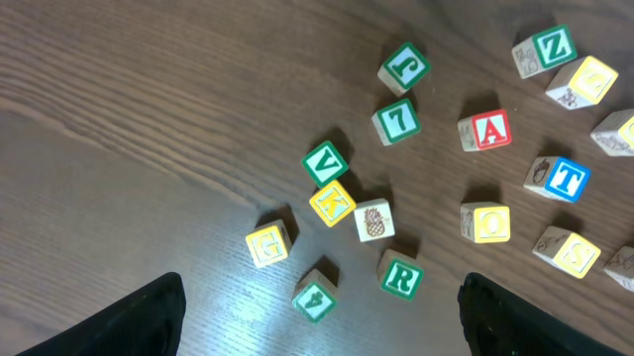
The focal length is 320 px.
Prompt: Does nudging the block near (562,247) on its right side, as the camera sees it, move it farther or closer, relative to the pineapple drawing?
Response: Closer.

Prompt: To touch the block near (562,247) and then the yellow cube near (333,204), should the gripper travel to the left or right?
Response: Left.

